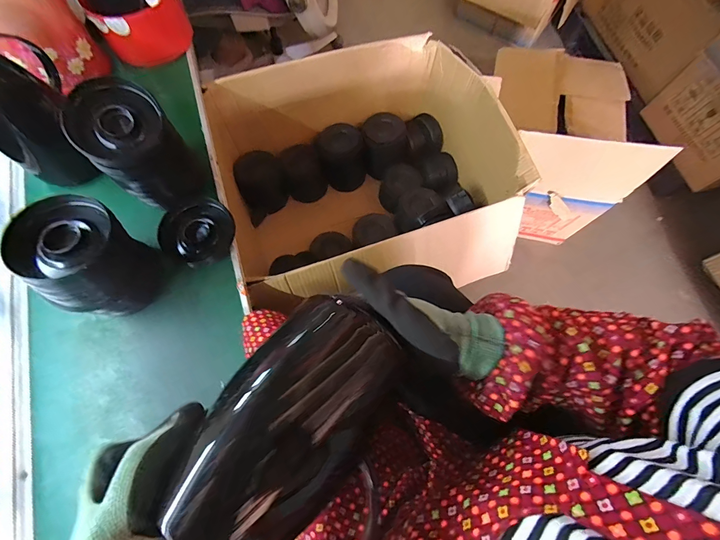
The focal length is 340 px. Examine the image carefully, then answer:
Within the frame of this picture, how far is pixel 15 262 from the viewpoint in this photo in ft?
1.327

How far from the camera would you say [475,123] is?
0.845 meters

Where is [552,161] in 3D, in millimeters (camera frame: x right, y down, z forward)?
(555, -314, 977)

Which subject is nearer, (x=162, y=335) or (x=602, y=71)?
(x=162, y=335)

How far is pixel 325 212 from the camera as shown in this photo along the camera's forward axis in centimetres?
105.5

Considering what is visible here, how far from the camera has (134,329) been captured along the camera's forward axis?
544 mm

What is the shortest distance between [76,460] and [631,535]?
0.626 meters

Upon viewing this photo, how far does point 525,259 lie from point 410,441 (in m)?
1.235

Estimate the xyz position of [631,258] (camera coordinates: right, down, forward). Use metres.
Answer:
(1.137, -0.050, 1.419)

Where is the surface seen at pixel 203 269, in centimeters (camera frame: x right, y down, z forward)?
(-27.3, 0.0, 59.3)

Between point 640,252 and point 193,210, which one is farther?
point 640,252

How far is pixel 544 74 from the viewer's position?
1.203m

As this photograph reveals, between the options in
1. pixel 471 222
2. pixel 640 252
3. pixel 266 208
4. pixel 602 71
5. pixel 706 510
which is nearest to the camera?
pixel 706 510

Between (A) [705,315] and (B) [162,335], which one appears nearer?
(B) [162,335]

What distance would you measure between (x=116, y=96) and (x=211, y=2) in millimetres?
852

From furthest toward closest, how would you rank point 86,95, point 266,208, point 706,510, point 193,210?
point 266,208 > point 193,210 > point 86,95 > point 706,510

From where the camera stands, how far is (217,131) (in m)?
0.839

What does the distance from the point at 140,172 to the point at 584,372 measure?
2.070 ft

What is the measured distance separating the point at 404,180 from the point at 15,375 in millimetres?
905

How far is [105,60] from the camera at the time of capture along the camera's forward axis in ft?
2.264

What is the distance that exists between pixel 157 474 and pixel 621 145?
3.743 ft

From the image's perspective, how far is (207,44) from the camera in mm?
1462

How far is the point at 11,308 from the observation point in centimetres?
54.1
